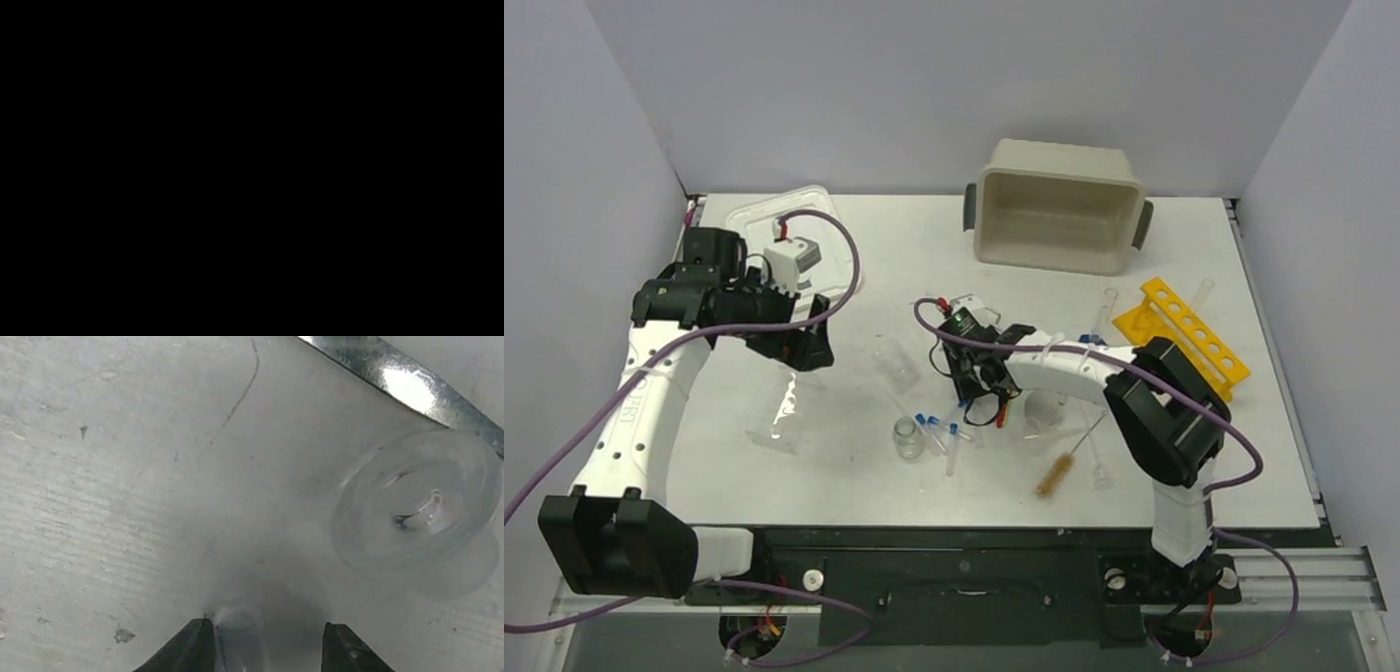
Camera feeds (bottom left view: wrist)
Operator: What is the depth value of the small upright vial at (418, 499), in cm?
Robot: Approximately 14.1 centimeters
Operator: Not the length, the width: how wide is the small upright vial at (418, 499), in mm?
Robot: Approximately 42 millimeters
